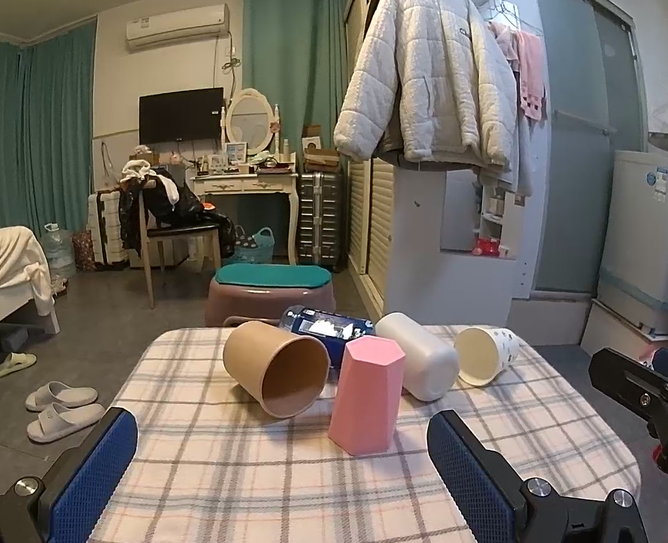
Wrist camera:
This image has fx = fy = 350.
[INFO] point-to-point distance the white plastic bottle at pixel (418, 363)–the pink cup at pixel (367, 395) (centimetres): 10.0
[INFO] the bench at pixel (295, 493) ↔ the blue bottle at pixel (323, 325) distance (centimetres): 20.2
[INFO] the white plastic bottle at pixel (418, 363) z-depth (centimetres): 35.7
[INFO] depth to the bench at pixel (295, 493) (centimetres): 24.2
[INFO] the point at (308, 130)–the point at (272, 459) distance (centimetres): 268.3
[INFO] the point at (561, 299) to the point at (248, 471) dist (centimetres): 179.7
